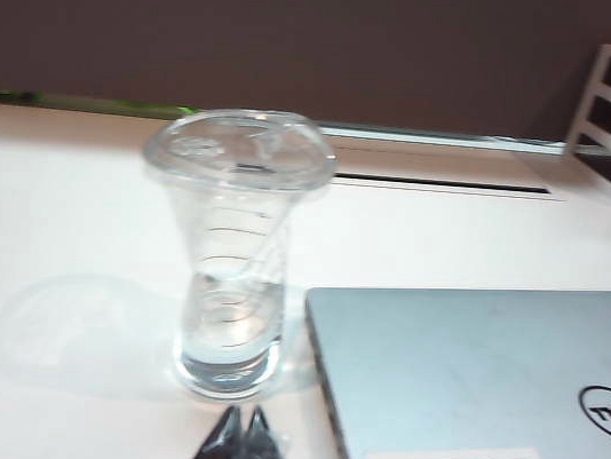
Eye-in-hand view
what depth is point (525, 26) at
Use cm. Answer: 63.7 cm.
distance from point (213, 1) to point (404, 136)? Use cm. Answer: 31.1 cm.
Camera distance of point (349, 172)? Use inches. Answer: 23.6 in.
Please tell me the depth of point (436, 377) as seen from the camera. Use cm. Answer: 30.4 cm.
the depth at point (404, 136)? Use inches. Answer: 28.8 in.
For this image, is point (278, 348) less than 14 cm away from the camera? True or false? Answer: False.
